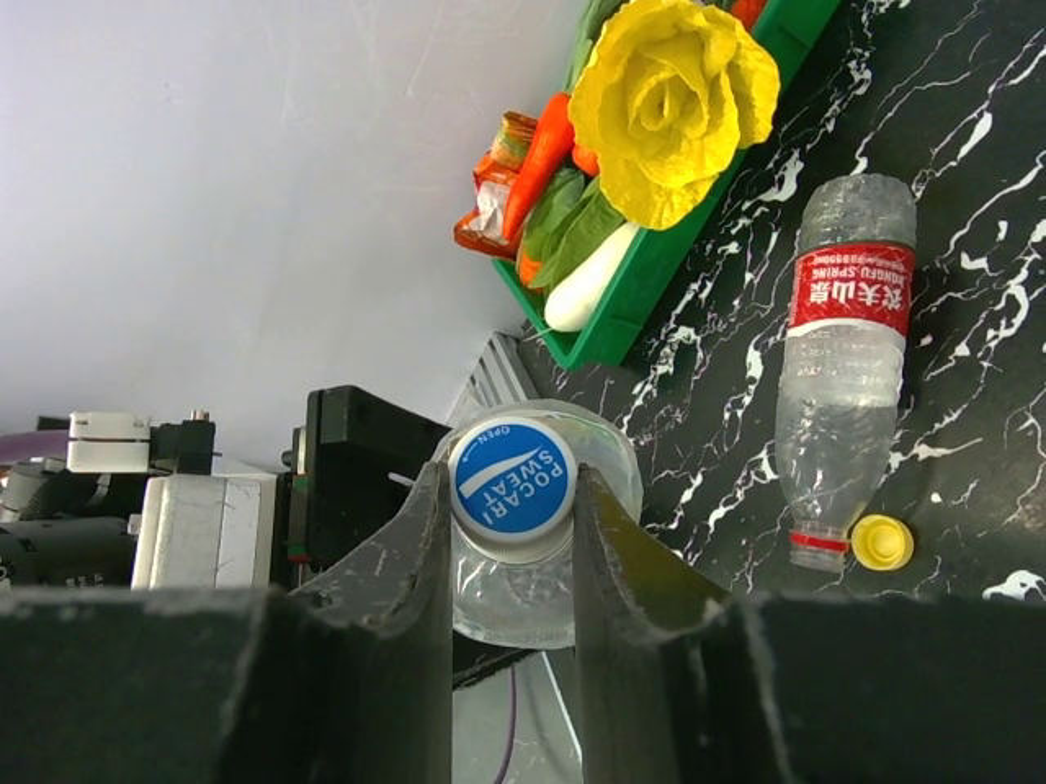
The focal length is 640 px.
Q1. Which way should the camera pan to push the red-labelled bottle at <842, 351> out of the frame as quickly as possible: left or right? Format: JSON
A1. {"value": "left"}

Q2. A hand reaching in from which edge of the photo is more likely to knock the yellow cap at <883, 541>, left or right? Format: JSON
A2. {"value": "right"}

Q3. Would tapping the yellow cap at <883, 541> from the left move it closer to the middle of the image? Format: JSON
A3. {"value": "no"}

